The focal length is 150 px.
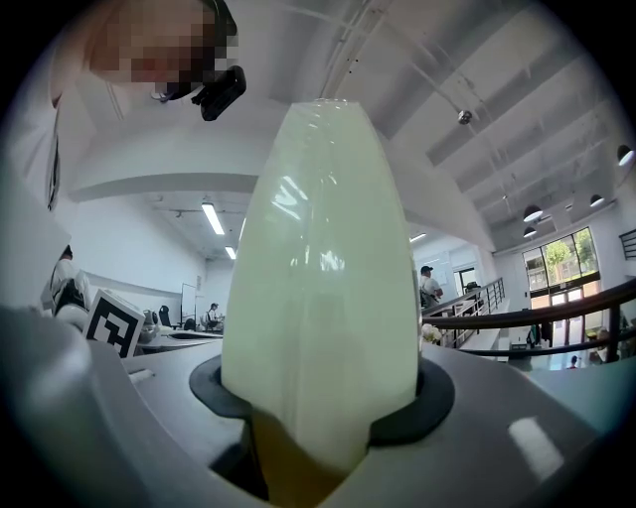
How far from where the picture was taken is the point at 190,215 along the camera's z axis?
9.935 feet

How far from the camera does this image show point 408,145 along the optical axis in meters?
2.118

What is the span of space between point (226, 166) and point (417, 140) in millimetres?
3060

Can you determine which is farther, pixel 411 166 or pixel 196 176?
pixel 411 166

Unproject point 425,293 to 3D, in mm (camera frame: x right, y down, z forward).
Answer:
(1912, 637, 2295)

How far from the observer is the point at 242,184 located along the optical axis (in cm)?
102.7

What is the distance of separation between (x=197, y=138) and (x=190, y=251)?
4801 millimetres

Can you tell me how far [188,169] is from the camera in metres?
0.791

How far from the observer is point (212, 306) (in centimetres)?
410.4

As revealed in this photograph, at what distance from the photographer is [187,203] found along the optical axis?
253.5cm

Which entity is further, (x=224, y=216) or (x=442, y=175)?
(x=224, y=216)

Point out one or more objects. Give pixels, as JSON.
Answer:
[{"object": "panel", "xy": [324, 268]}]

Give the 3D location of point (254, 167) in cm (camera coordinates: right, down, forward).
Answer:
(-47.8, -68.6, 98.9)

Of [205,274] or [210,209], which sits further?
[205,274]

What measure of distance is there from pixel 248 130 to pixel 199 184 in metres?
0.684

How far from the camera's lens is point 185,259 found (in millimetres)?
3925

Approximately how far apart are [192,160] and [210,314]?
4686mm

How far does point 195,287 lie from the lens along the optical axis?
4.469 meters
